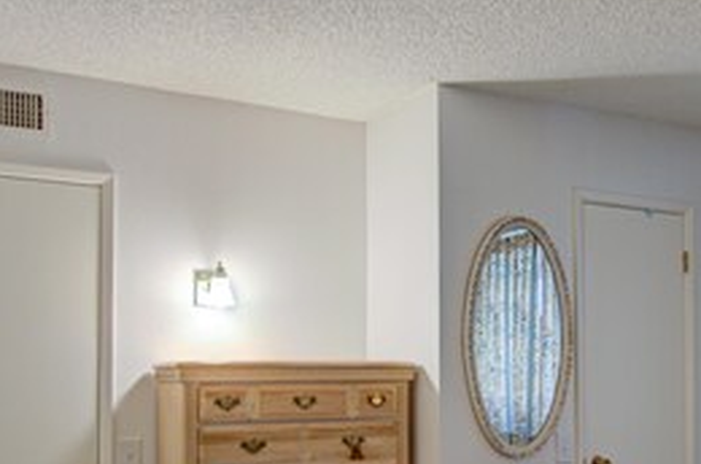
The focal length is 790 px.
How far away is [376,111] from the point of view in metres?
3.66

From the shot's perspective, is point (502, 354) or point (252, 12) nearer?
point (252, 12)

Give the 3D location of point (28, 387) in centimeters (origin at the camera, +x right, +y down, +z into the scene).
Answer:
(-122, 60, 300)

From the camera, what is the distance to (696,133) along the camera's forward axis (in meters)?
3.86

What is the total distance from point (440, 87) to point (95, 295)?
160 centimetres

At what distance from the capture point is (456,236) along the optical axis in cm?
321

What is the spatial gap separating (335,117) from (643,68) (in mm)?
1343

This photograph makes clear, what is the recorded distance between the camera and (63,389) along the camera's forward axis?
3052 millimetres

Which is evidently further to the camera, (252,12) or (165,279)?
(165,279)

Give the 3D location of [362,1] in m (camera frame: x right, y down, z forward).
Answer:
(0.04, -0.70, 2.59)

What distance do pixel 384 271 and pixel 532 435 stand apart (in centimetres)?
97

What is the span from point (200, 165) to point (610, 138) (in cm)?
182

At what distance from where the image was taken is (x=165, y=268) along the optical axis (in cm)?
329

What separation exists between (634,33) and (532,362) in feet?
4.37

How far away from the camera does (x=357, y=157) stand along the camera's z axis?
3758mm

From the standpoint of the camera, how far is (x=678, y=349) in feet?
12.0

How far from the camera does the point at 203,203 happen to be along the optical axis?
3.41m

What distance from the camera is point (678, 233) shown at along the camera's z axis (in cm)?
372

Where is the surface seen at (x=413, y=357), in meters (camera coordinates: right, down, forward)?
(0.27, 0.53, 3.26)

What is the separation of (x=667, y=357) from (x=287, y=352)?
1775 mm
